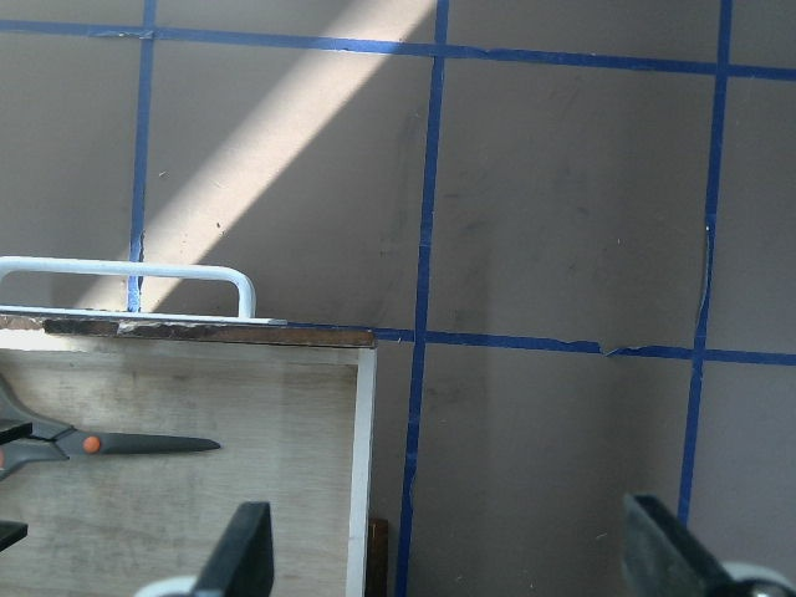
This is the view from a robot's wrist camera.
distance left right from fingers to the handle at [9, 264]?
0.262 metres left
distance left right from fingers to the dark blade at [78, 442]?
0.218 metres left
need the TCP aimed at the handle at [9, 264], camera frame up or down?
Up
What's the remaining forward stroke to the dark blade at [78, 442]?
0.203 metres
Depth to the handle at [9, 264], please.
0.364 metres
